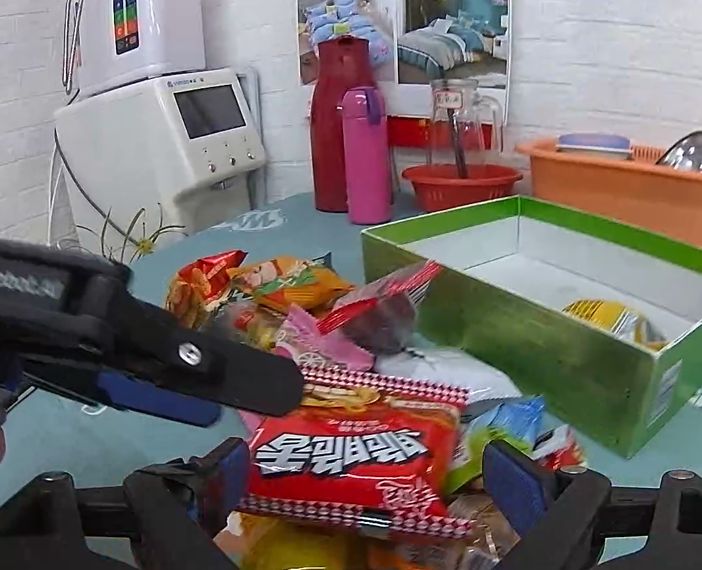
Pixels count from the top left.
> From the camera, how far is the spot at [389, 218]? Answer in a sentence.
The camera sees the spot at [389, 218] at a depth of 0.724 meters.
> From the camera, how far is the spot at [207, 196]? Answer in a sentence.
The camera sees the spot at [207, 196] at a depth of 0.915 meters.
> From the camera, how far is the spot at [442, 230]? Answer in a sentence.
The camera sees the spot at [442, 230] at a depth of 0.471 meters.
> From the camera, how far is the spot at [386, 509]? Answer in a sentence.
The camera sees the spot at [386, 509] at a depth of 0.144 meters.
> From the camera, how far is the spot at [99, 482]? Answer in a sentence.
The camera sees the spot at [99, 482] at a depth of 0.249 meters.
